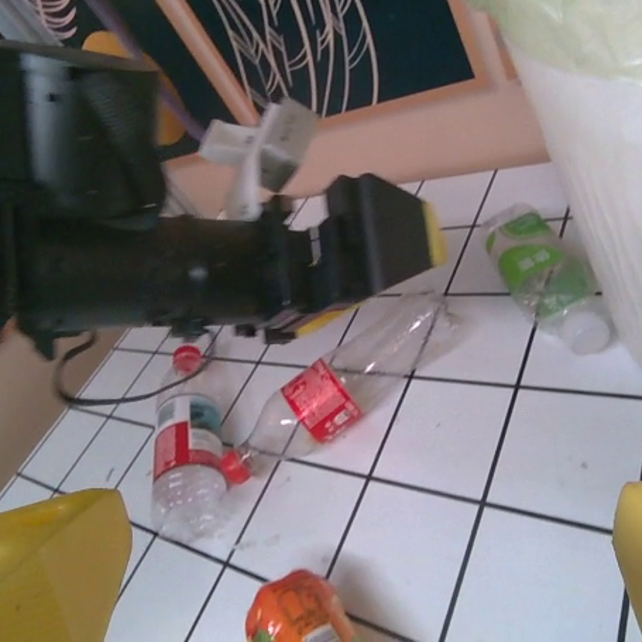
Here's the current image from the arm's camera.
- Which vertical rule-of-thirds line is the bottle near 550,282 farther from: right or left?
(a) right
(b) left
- b
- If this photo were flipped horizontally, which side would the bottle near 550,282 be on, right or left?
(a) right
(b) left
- b
